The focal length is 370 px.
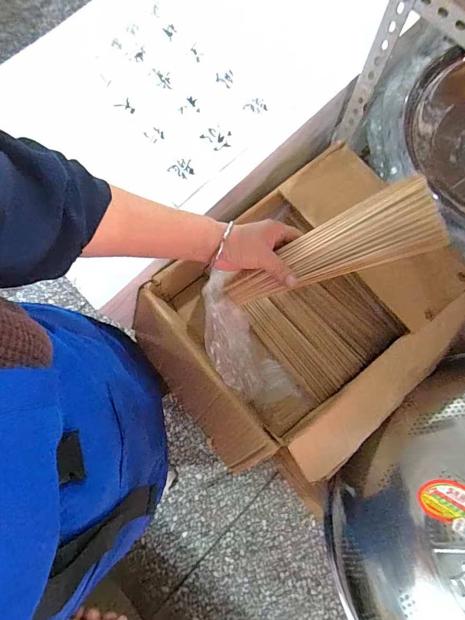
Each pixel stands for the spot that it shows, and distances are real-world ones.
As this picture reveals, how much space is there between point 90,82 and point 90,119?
0.069m

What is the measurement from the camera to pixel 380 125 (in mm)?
708

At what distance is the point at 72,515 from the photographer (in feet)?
0.902

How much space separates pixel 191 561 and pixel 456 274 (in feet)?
3.461

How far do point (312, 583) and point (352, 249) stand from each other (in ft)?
3.557

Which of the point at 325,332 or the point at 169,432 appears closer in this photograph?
the point at 325,332

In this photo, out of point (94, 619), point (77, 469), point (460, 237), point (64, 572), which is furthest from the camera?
point (460, 237)

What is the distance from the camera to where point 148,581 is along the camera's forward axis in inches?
42.60

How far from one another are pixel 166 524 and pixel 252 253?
39.44 inches

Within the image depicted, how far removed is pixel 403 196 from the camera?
39.6 cm

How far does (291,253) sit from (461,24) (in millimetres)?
318

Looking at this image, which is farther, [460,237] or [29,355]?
[460,237]

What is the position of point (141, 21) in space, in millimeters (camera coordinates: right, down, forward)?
(-157, -496, 645)

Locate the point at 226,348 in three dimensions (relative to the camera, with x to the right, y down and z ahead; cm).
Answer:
(-0.8, 5.4, 51.8)

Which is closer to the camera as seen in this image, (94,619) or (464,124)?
(94,619)

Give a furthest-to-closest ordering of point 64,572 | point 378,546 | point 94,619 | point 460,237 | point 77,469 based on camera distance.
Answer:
point 378,546 > point 460,237 > point 94,619 > point 77,469 > point 64,572

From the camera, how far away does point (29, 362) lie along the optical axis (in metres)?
0.195

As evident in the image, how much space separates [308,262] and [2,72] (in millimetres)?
633

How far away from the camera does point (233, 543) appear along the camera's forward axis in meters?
1.109

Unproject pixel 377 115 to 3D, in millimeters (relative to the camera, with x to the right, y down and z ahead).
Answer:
(278, -373, 718)

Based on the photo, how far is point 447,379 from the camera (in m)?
0.654

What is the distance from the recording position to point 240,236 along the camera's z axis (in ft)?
1.448

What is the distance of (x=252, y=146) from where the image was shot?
578mm
